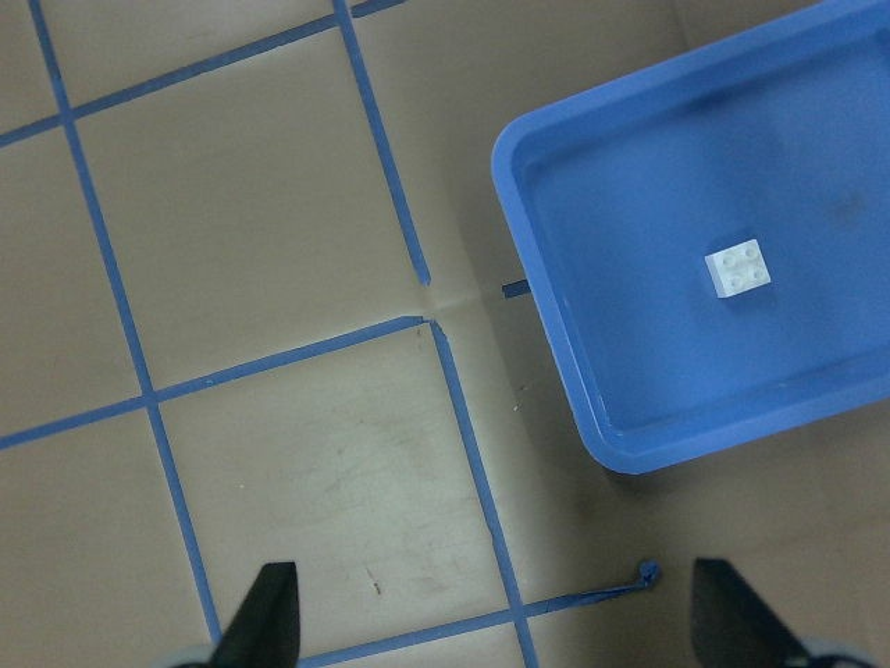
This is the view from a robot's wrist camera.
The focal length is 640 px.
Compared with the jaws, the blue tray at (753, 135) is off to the right.
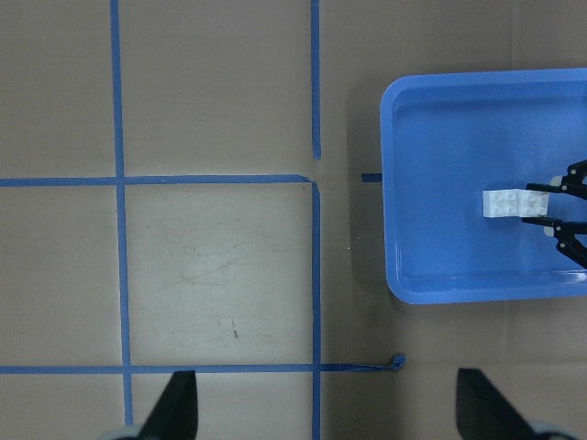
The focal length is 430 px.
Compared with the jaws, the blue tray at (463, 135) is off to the right.
